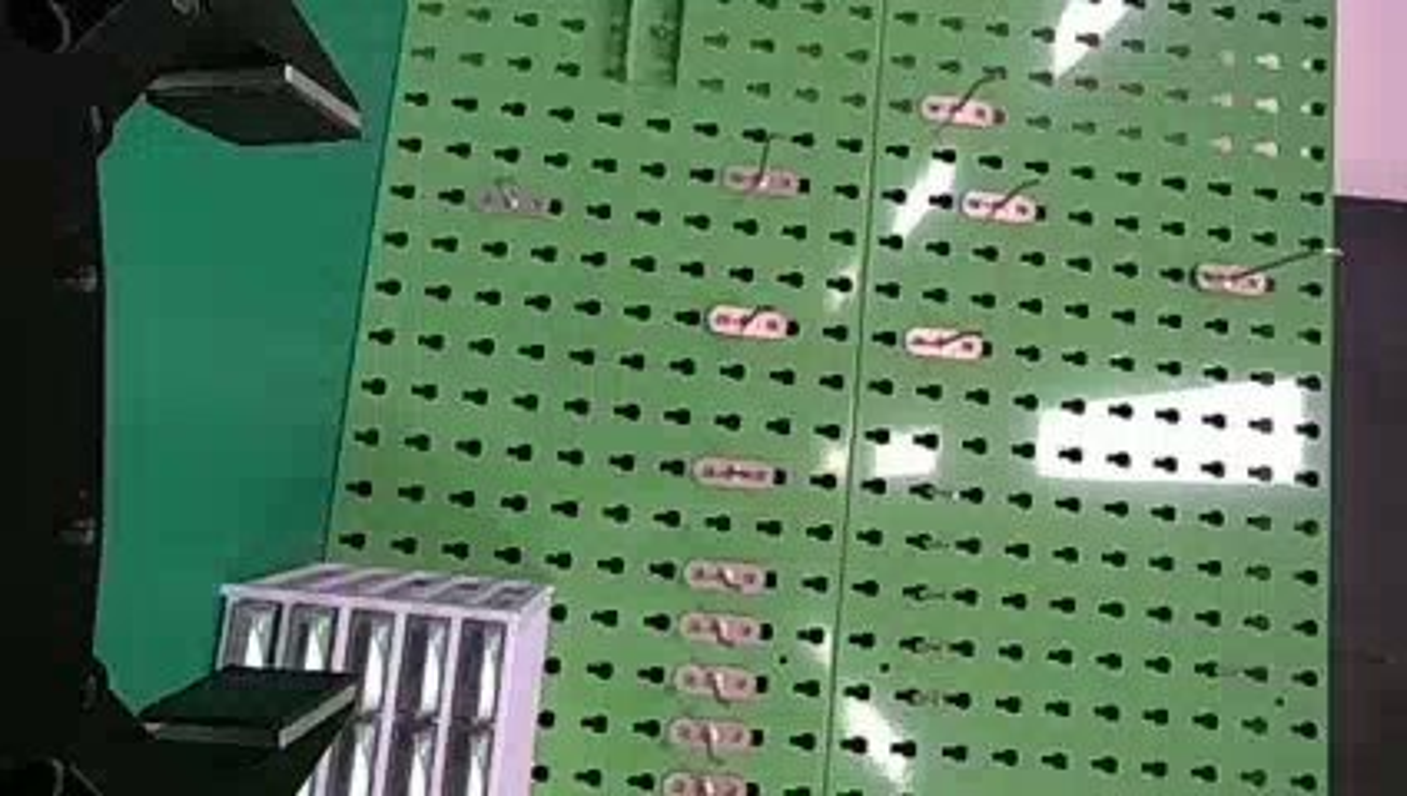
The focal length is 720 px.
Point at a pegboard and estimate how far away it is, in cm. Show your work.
Position in the image: (1027, 515)
Edges: (353, 398), (1325, 398)
Apparent size = 1325 - 353 = 972 px
Actual size ≈ 98.6 cm
Distance = focal length · actual size / apparent size = 720 · 98.6 / 972 = 73.0 cm
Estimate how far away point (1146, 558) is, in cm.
71.2
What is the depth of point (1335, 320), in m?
0.81
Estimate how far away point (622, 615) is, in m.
0.69
